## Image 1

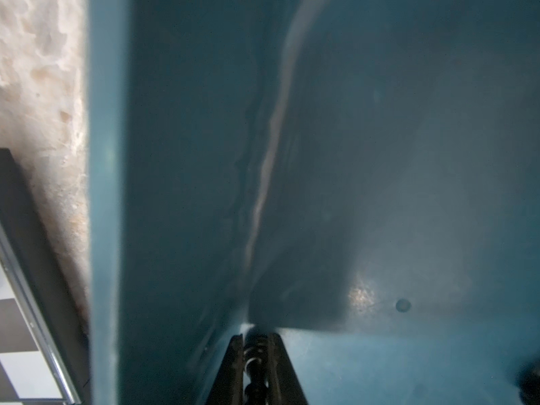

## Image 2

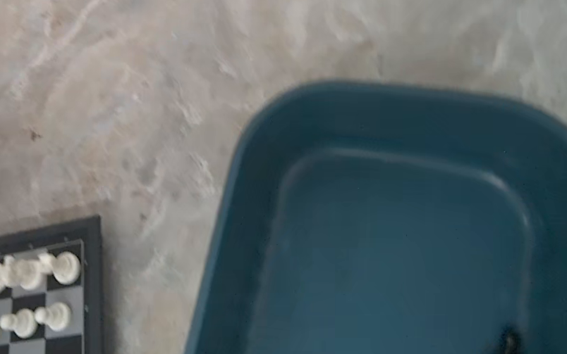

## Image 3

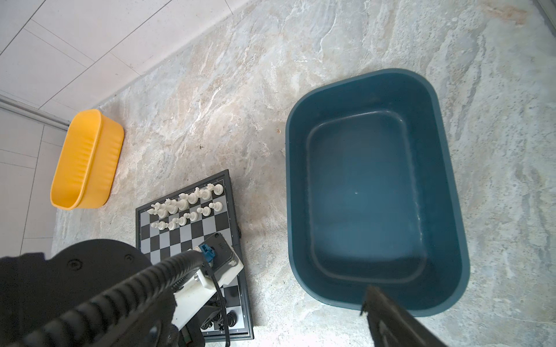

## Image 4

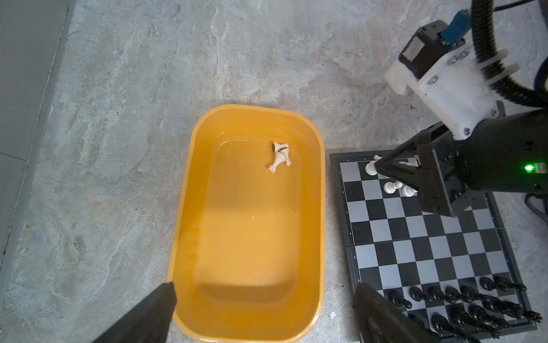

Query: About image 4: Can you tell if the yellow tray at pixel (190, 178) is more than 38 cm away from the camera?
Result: no
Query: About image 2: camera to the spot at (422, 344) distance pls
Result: 27.6 cm
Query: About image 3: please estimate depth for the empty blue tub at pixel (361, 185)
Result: 27.3 cm
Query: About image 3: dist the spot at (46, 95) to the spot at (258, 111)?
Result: 73.3 cm
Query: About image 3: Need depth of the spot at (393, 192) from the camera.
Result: 25.6 cm
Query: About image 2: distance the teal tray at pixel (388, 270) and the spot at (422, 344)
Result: 3.8 cm
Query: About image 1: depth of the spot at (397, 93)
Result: 8.0 cm
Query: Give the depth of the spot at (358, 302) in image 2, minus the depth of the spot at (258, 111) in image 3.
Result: -8.6 cm
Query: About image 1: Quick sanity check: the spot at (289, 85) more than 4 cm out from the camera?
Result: yes
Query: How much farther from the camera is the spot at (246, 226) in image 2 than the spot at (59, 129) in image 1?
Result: 17.1 cm
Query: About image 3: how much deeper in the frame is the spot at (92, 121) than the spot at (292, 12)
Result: 15.4 cm
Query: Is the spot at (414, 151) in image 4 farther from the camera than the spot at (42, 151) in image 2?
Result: no
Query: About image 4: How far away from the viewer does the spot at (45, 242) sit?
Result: 25.2 cm
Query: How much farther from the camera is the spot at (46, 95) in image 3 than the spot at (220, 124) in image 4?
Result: 34.9 cm
